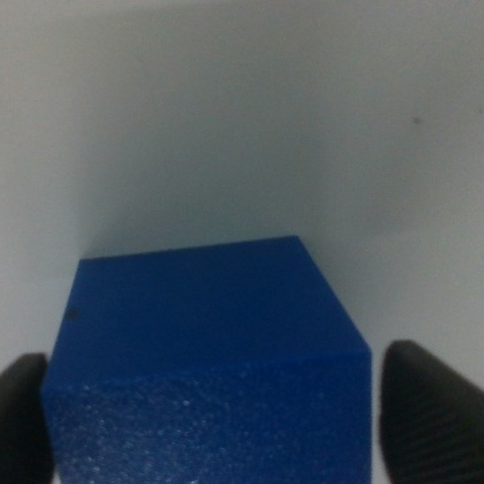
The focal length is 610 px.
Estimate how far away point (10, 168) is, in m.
0.133
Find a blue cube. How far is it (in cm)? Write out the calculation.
Location: (207, 383)
Edges: (51, 360), (370, 359)
Apparent span = √((370 - 51)² + (360 - 359)²) = 319 px
Real span ≈ 5.3 cm
Depth = focal length × real span / apparent span = 610 × 5.3 / 319 = 10.1 cm
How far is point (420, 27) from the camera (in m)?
0.130
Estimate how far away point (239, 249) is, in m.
0.140
